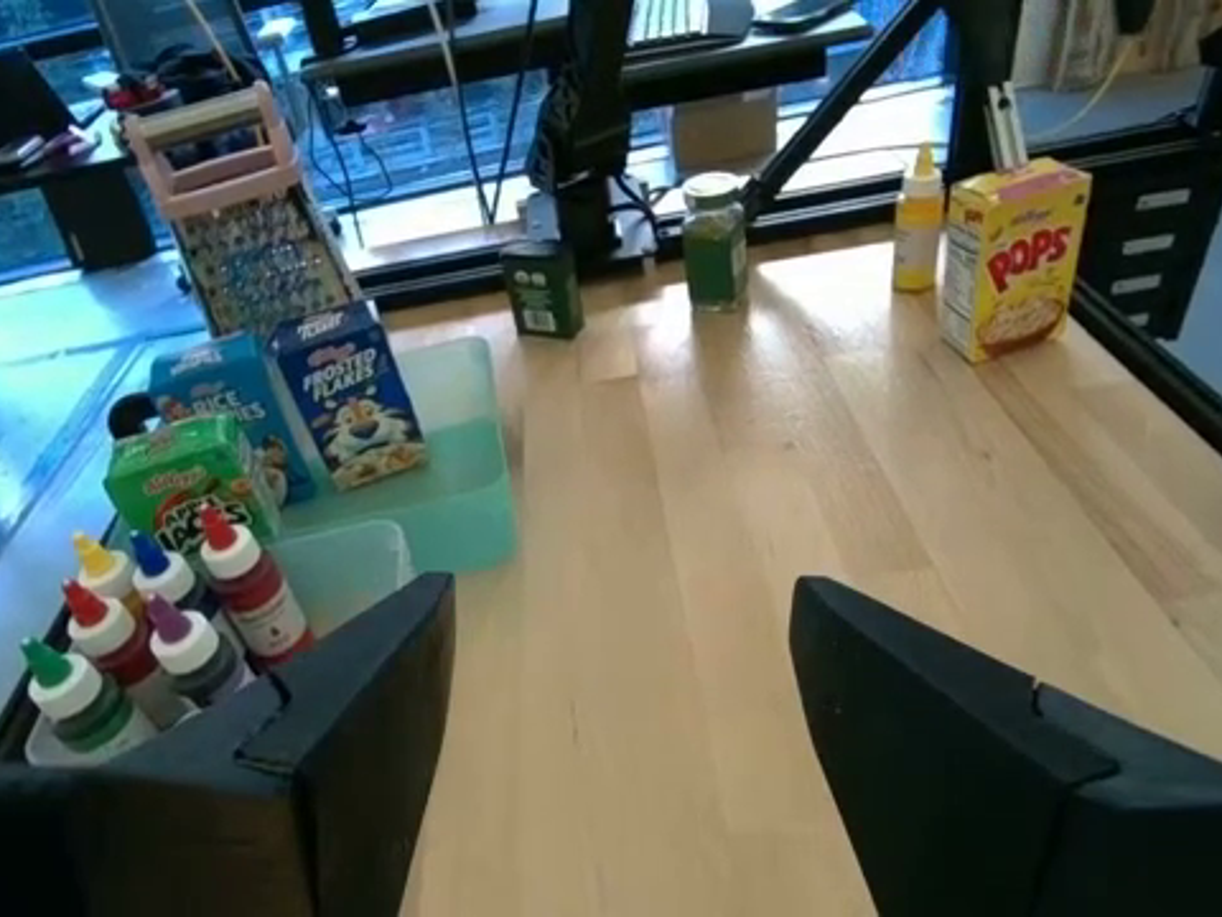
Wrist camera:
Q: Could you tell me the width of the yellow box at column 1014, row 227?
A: About 8.3 centimeters.
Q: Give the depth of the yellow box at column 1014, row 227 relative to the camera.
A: About 53.4 centimeters.
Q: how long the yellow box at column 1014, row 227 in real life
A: About 13.0 centimeters.
